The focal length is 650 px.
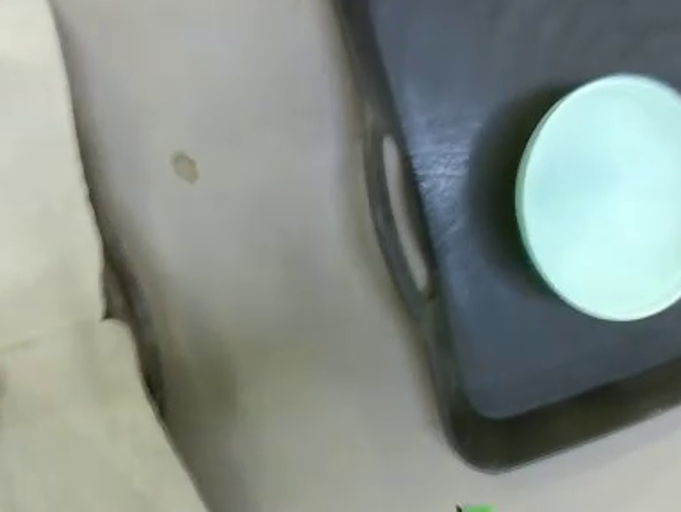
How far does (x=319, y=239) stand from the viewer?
0.332 m

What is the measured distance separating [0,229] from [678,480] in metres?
0.429

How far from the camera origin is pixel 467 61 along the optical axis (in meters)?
0.318

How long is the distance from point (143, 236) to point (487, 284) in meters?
0.177

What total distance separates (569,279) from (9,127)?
0.281 m

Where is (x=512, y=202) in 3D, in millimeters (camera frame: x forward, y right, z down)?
(323, 88, -28)

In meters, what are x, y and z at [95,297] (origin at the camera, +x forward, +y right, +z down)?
(0.293, -0.117, 0.018)

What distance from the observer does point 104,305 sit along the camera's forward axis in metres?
0.298

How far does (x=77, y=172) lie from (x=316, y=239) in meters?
0.124

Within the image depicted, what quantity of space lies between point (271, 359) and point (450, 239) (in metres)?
0.111

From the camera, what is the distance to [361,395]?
0.349 metres

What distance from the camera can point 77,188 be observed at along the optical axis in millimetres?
287

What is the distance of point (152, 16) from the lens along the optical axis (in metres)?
0.298

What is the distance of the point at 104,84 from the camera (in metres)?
0.297

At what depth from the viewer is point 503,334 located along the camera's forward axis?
0.335 metres

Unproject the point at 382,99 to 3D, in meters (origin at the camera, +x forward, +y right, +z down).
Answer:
(0.313, 0.021, -0.077)

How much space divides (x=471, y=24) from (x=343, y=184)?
10.8 cm

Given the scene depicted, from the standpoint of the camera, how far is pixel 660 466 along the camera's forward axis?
1.213 ft
